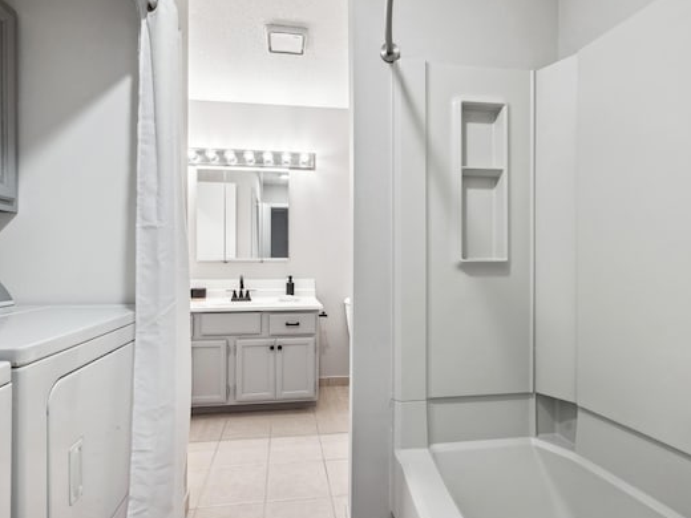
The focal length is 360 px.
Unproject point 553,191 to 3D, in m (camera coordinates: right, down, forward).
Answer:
(0.83, -0.27, 1.47)

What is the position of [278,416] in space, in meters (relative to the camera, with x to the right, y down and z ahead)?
(-0.52, 1.22, 2.73)

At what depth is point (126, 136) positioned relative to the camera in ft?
4.56

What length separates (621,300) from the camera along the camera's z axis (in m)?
1.23

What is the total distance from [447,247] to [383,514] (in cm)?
112

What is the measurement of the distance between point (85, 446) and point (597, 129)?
1.88 metres

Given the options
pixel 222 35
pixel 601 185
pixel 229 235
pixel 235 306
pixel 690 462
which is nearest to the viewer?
pixel 690 462

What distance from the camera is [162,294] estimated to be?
3.88 feet

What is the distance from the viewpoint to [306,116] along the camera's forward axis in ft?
11.0

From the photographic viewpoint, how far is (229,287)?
3192mm

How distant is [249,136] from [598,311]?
2.96 m

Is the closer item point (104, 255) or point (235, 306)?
point (104, 255)

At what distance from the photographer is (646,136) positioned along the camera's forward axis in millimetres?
1151

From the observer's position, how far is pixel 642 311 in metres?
1.16

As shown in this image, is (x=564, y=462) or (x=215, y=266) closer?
(x=564, y=462)

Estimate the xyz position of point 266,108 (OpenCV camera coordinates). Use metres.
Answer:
(-0.73, -1.37, 3.30)

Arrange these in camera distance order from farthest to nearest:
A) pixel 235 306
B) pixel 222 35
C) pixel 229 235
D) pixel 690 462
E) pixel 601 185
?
pixel 229 235
pixel 235 306
pixel 222 35
pixel 601 185
pixel 690 462

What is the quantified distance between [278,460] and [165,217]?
1633 millimetres

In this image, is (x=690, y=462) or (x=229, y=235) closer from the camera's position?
(x=690, y=462)

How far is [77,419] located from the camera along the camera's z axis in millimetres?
862

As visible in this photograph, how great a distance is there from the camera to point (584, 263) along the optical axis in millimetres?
1374

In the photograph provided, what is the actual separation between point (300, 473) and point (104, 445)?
127 cm

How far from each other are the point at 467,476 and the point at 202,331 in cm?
200
